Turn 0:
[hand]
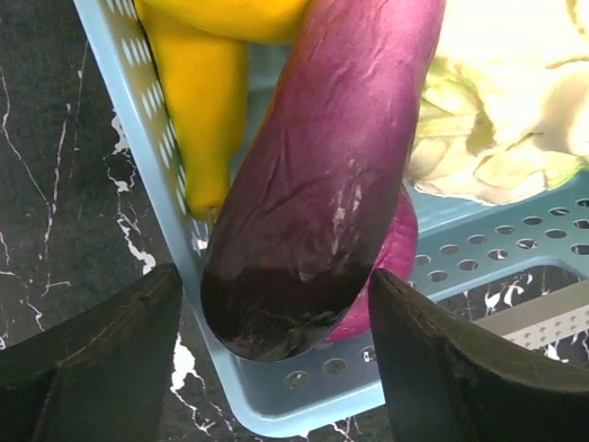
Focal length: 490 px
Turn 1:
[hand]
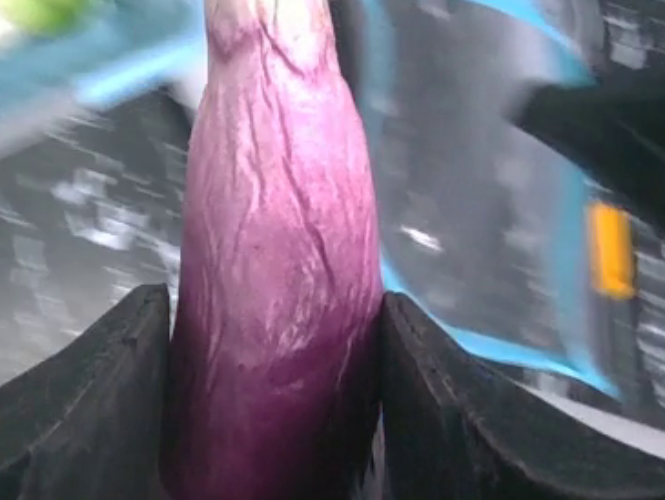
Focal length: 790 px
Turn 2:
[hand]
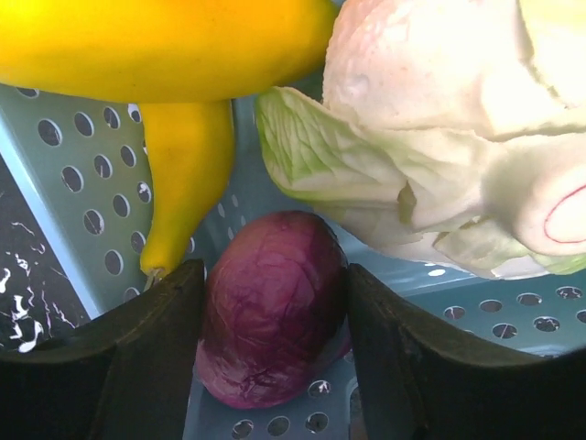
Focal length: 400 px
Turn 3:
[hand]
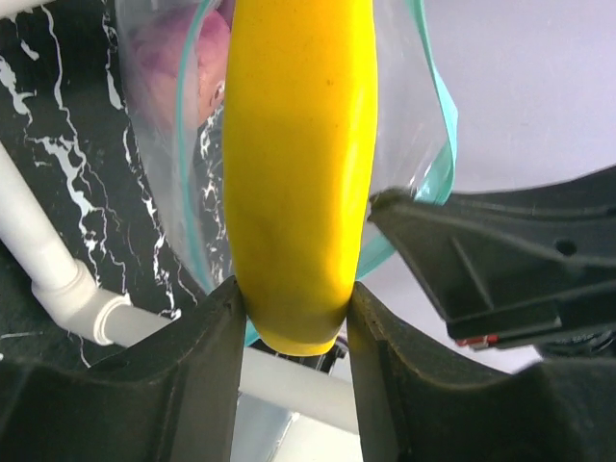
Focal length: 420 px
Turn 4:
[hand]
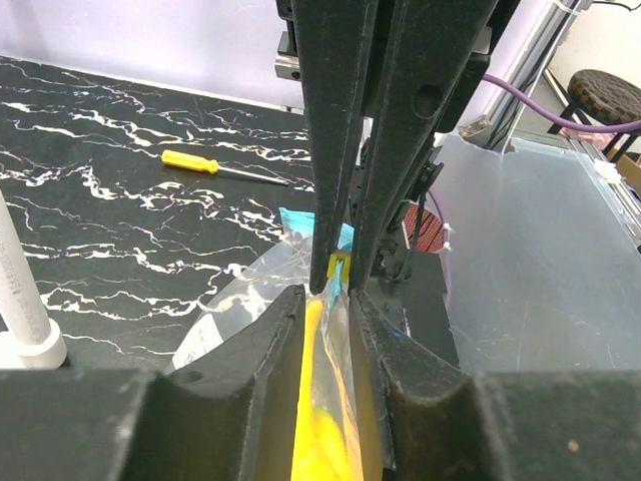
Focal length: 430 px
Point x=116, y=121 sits sixty centimetres from the camera.
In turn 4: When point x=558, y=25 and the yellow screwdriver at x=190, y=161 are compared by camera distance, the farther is point x=558, y=25.
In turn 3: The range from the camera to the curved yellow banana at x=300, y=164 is nine centimetres.
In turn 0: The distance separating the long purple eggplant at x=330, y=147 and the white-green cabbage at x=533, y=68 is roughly seven centimetres.
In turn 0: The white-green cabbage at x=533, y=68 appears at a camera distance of fifteen centimetres.
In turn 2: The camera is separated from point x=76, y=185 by twelve centimetres.
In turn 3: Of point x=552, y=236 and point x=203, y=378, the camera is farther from point x=552, y=236.
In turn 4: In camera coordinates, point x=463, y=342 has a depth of forty-nine centimetres.
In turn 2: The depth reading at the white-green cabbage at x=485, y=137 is nine centimetres.
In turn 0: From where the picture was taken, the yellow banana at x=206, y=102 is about seventeen centimetres away.
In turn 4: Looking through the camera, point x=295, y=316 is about twelve centimetres away.
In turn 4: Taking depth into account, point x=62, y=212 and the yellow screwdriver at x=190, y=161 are sixteen centimetres apart.
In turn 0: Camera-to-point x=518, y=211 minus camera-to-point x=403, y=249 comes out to eight centimetres.
